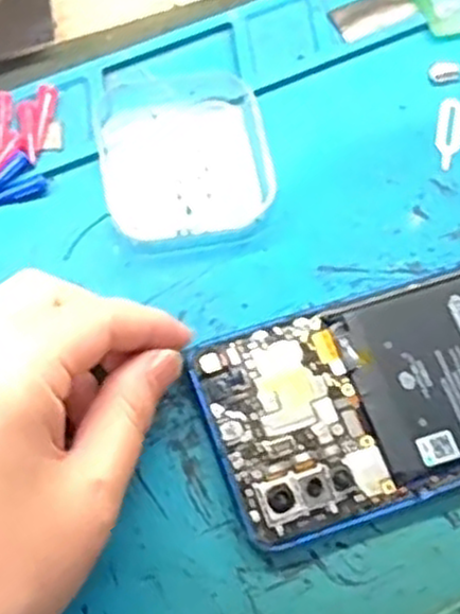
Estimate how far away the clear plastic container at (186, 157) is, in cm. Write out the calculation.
Edge pixels: (98, 157), (272, 158)
Real size ~ 6.7 cm
Size in the image = sqrt((272 - 98)**2 + (158 - 157)**2) = 174 px
Focal length ~ 800 px
Depth = focal length * real size / size in the image = 800 * 6.7 / 174 = 30.8 cm
